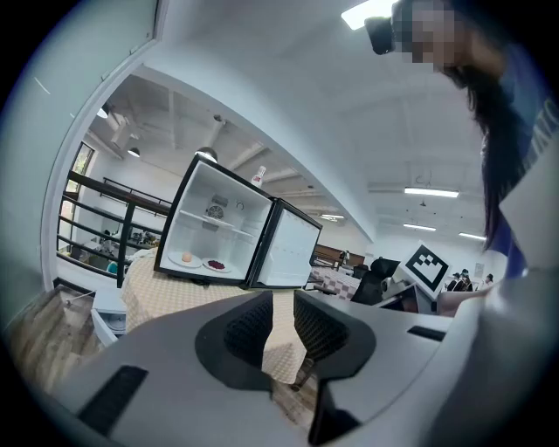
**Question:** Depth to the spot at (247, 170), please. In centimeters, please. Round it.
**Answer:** I'd estimate 453 cm.

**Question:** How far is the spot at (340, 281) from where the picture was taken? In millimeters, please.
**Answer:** About 1473 mm.

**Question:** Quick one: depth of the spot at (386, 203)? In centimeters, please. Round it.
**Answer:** The spot at (386, 203) sits about 383 cm away.

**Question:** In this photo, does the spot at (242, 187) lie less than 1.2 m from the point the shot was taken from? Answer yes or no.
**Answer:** Yes.

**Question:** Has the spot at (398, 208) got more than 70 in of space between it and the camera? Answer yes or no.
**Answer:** Yes.

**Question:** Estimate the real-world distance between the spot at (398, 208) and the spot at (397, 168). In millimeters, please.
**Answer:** The distance is about 1967 mm.

